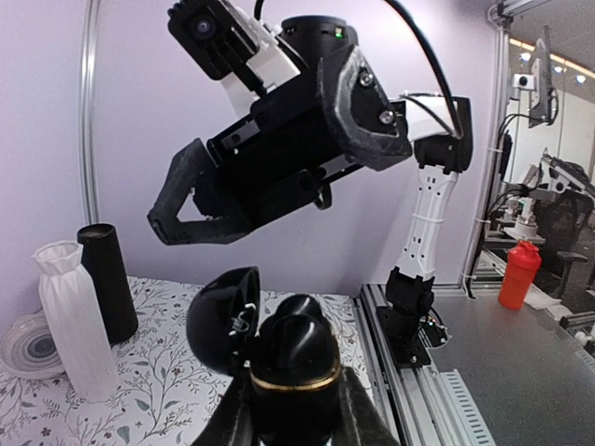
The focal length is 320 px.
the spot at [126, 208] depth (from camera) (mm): 749
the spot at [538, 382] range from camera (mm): 427
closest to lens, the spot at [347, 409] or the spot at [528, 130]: spot at [347, 409]
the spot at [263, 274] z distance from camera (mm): 790
